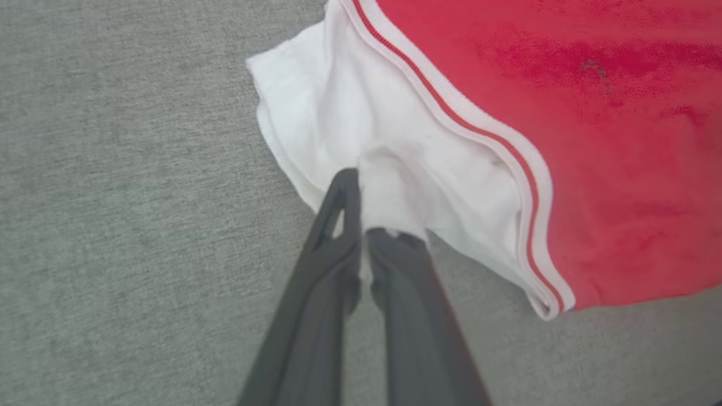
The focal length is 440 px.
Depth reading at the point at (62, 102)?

It's roughly 16.0 centimetres from the lens.

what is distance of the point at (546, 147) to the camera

It's 16.5 centimetres away.

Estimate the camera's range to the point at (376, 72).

Estimated at 16.6 centimetres.

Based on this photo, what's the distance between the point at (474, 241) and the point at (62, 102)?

15.8 centimetres or so.

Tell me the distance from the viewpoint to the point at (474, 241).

I'd estimate 15.5 centimetres.

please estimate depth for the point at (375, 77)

16.6 centimetres, roughly.

